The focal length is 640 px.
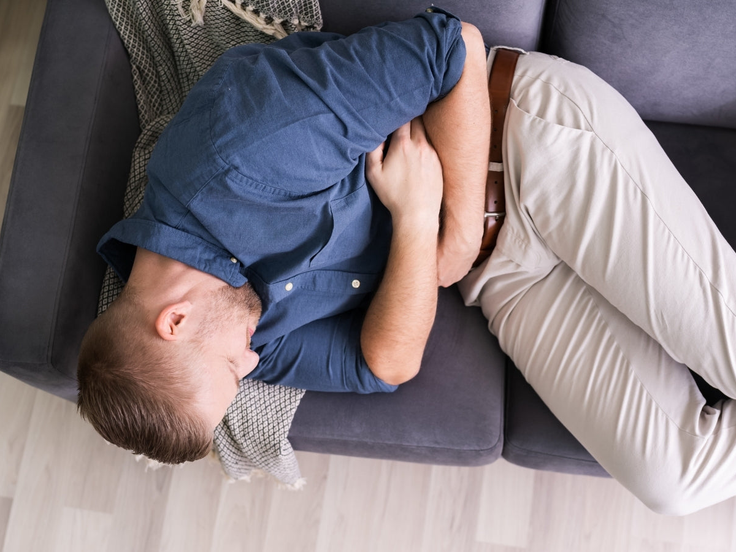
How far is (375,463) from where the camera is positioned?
166 centimetres

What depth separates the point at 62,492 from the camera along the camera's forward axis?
1715 millimetres

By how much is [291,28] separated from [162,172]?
0.44 metres

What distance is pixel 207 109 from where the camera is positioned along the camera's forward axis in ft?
3.18

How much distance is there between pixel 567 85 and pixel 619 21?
185 mm

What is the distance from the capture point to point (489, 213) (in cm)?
123

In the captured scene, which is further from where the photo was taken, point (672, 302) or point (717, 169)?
point (717, 169)

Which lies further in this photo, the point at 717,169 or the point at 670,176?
the point at 717,169

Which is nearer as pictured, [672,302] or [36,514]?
[672,302]

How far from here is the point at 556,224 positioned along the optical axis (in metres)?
1.15

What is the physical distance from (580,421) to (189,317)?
0.72 m

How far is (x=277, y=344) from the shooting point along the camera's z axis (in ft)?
4.05

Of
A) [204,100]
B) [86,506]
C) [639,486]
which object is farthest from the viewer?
[86,506]

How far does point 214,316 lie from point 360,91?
418 mm

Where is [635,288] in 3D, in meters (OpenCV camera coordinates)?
(0.47, 0.02, 1.10)

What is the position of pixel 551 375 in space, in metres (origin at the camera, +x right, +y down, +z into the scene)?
(0.35, 0.19, 1.21)

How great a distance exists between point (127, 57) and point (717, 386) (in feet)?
4.04

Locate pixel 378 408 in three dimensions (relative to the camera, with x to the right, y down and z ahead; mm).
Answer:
(21, 258, 1256)

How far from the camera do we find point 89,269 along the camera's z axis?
1.15m

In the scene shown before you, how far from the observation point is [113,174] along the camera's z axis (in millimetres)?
1188

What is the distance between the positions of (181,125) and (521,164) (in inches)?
23.2

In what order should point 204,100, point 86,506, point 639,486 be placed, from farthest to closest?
point 86,506 > point 639,486 > point 204,100

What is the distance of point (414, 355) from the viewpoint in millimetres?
1202
